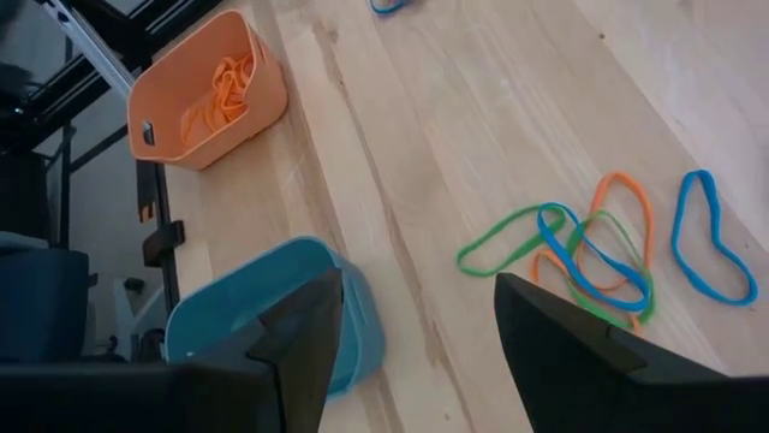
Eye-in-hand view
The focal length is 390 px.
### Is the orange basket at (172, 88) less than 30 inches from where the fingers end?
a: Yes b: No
a

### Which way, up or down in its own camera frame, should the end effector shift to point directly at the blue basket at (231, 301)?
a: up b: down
b

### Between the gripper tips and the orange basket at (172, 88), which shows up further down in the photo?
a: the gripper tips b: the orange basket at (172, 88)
a

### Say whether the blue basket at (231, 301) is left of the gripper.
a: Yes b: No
a

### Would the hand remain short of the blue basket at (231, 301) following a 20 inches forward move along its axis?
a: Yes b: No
b

